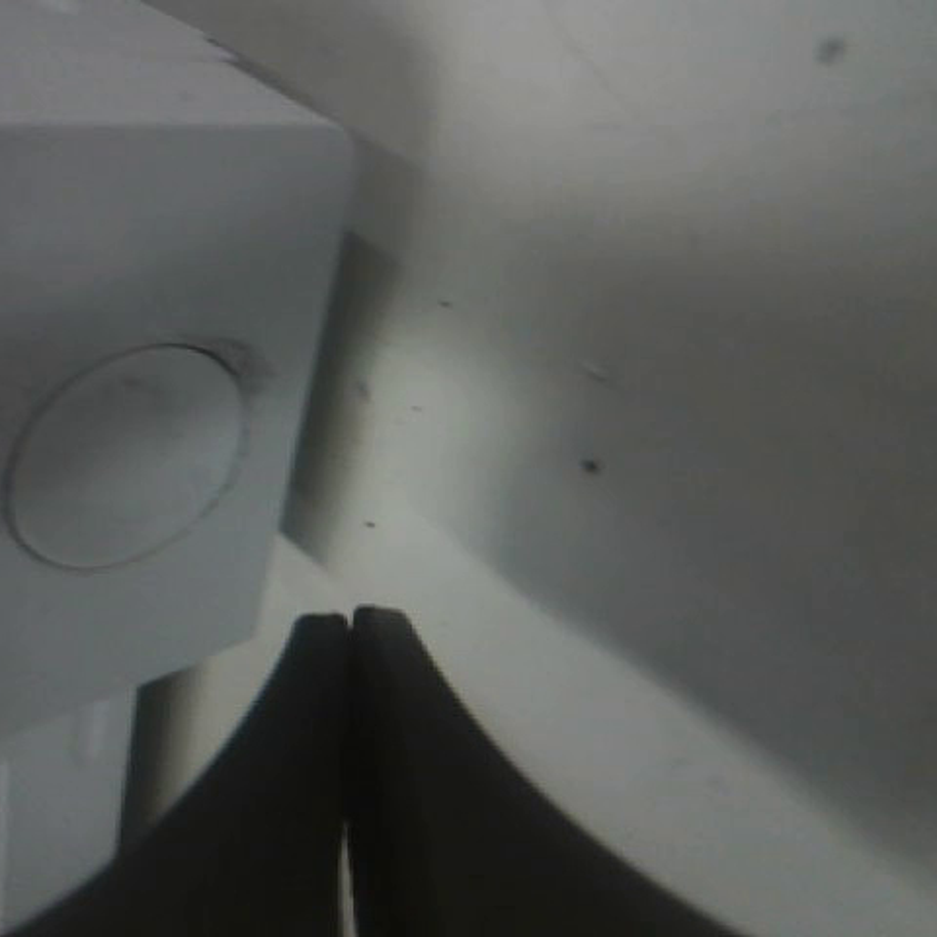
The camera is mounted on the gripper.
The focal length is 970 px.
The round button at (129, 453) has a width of 1.4 inches.
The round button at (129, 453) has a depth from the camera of 5.2 inches.
